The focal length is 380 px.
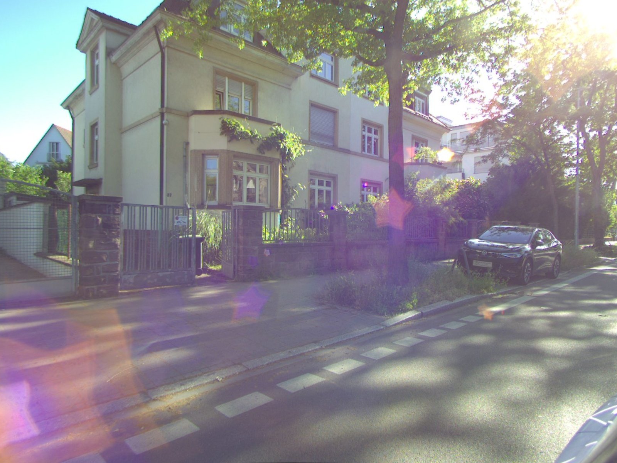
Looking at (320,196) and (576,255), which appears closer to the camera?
(576,255)

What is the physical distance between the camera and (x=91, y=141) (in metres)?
16.9

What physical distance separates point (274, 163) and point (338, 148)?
5.53 m

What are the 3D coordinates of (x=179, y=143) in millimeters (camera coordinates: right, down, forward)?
(-4517, -2971, 13221)

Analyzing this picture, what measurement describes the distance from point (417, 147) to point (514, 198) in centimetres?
786

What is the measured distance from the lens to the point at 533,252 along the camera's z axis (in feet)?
36.3

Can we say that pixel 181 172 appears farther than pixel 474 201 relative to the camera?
No

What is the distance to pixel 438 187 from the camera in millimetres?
21972

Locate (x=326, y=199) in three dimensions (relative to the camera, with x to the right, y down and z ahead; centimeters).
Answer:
(90, -157, 1935)

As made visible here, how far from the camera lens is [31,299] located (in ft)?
21.3

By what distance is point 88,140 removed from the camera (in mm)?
16968

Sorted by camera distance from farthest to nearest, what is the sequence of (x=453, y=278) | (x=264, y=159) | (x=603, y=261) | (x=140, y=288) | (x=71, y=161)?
(x=71, y=161) → (x=603, y=261) → (x=264, y=159) → (x=453, y=278) → (x=140, y=288)

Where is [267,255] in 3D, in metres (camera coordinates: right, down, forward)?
(-1.04, 0.58, 9.70)

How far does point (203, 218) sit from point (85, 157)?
915 cm

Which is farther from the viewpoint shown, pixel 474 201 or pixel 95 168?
pixel 474 201

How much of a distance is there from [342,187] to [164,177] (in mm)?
9392

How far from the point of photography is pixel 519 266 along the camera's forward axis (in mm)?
10692

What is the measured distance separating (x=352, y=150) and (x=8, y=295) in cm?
1641

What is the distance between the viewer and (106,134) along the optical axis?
609 inches

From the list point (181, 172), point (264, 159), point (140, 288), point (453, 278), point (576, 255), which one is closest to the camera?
point (140, 288)

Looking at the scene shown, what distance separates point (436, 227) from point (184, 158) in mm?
10462

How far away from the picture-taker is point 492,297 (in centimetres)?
890

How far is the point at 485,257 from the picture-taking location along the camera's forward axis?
11.0 metres
